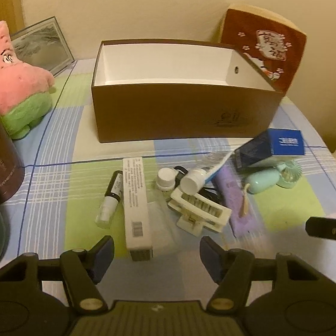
checking depth order, the pink star plush at pixel <16, 83> or the long white carton at pixel <137, 206> nearer the camera? Tell me briefly.
Answer: The long white carton.
I'd like the distance from the camera to the toothpaste tube at pixel <205, 174>. Answer in a sentence.
Answer: The depth is 30.6 centimetres.
What distance separates the open brown box at pixel <181, 116> from the camera? Answer in a sentence.
Answer: I'd estimate 36.6 centimetres.
For a 1 centimetre opening, is the long white carton at pixel <137, 206> narrow enough? (Y/N)
Answer: N
